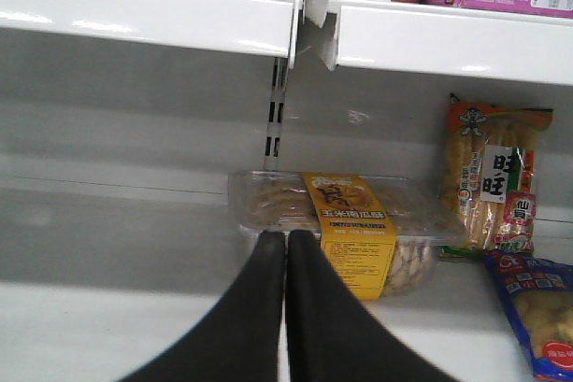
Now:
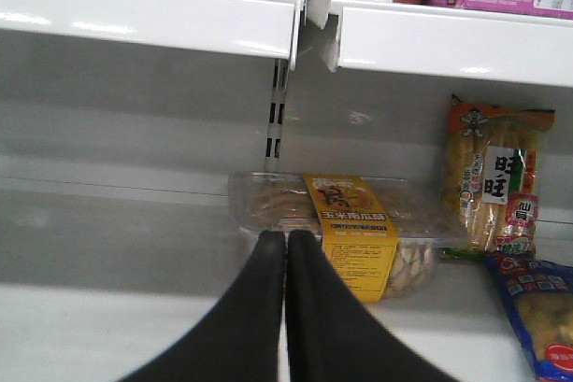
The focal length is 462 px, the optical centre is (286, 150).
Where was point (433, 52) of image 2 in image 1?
[430, 51]
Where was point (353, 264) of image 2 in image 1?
[352, 262]
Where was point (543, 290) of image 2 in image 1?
[541, 287]
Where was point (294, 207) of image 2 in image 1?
[294, 206]
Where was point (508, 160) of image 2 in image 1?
[507, 158]
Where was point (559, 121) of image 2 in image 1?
[557, 120]
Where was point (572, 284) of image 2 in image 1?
[570, 282]
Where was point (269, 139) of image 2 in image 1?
[269, 138]
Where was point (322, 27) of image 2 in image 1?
[320, 26]
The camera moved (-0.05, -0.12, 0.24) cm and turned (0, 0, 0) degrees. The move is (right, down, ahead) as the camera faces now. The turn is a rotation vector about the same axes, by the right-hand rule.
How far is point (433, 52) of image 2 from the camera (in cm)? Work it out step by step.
In image 1: (430, 51)
Lens distortion: small
With the camera's turn undone = (430, 51) rotated by (0, 0, 0) degrees = (430, 51)
Shift in x = 430 − 433 = -3 px, too small to triangulate
Depth by eye ≈ 22.7 cm
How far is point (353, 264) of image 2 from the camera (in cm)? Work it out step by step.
In image 1: (352, 262)
Lens distortion: small
With the camera's turn undone = (352, 262) rotated by (0, 0, 0) degrees = (352, 262)
Shift in y = 262 − 264 = -2 px, too small to triangulate
Depth by eye ≈ 46.5 cm
